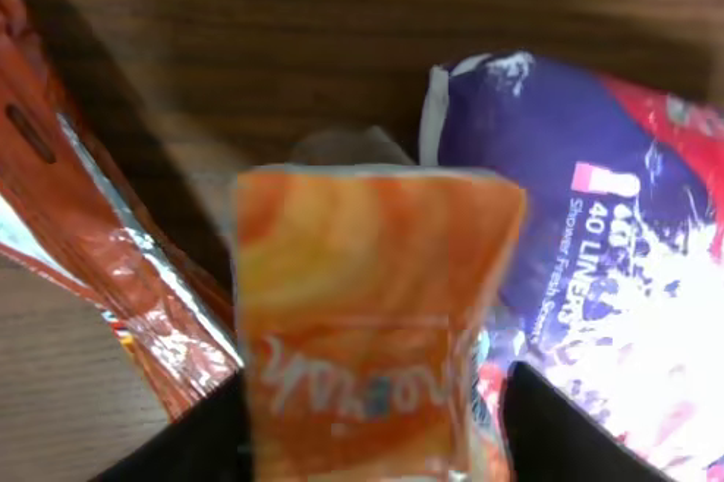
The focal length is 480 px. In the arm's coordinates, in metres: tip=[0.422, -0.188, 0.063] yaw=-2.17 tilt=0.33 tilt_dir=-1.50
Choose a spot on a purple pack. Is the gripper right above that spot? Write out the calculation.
Purple pack: at (642, 249)
Spot straight below the gripper: (376, 386)
Offset right in the image ≈ 0.063 m
Offset up in the image ≈ 0.023 m
Image right, in the arm's axes = (cos(yaw), sin(yaw)) = (cos(-2.17), sin(-2.17)) = (-0.564, -0.826)
Image up, in the arm's axes = (-sin(yaw), cos(yaw)) = (0.826, -0.564)
Move = offset right × image right + offset up × image up = 0.063 × (-0.564, -0.826) + 0.023 × (0.826, -0.564) = (-0.017, -0.065) m
Goal = tip + move = (0.422, -0.188) + (-0.017, -0.065) = (0.405, -0.253) m
Distance to move = √((-0.017)² + (-0.065)²) = 0.067 m
Lined up (within 0.02 m)? 0.067 ≥ 0.02, so no
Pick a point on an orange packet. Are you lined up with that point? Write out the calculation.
Orange packet: at (371, 306)
Spot straight below the gripper: (376, 386)
Offset right in the image ≈ -0.005 m
Offset up in the image ≈ 0.025 m
Image right, in the arm's axes = (cos(yaw), sin(yaw)) = (cos(-2.17), sin(-2.17)) = (-0.564, -0.826)
Image up, in the arm's axes = (-sin(yaw), cos(yaw)) = (0.826, -0.564)
Move = offset right × image right + offset up × image up = -0.005 × (-0.564, -0.826) + 0.025 × (0.826, -0.564) = (0.023, -0.010) m
Goal = tip + move = (0.422, -0.188) + (0.023, -0.010) = (0.445, -0.198) m
Distance to move = √(0.023² + (-0.010)²) = 0.025 m
Lined up (within 0.02 m)? 0.025 ≥ 0.02, so no
